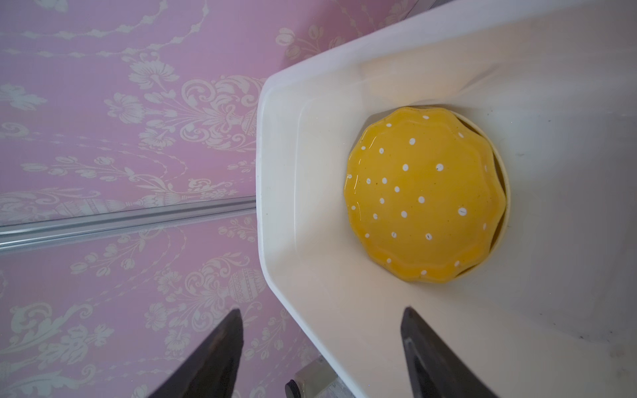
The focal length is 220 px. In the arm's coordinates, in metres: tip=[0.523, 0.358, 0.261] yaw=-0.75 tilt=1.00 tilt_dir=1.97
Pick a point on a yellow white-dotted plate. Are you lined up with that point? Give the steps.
Yellow white-dotted plate: pixel (424, 196)
Going straight down, the gripper lands at: (491, 237)
Error right in the image ~ -0.070 m
Error up in the image ~ 0.028 m
Image right, in the arm's axes = (cos(yaw), sin(yaw)) = (cos(-0.75), sin(-0.75)) = (0.732, -0.682)
Image up, in the arm's axes = (-sin(yaw), cos(yaw)) = (0.682, 0.732)
Move = error right * image right + error up * image up = -0.070 * (0.732, -0.682) + 0.028 * (0.682, 0.732) = (-0.032, 0.068) m
New position = tip + move = (0.523, 0.358) + (-0.032, 0.068) = (0.491, 0.426) m
Distance to move = sqrt((-0.032)**2 + 0.068**2) = 0.075 m
Lined up (within 0.02 m)? 0.075 >= 0.02, so no
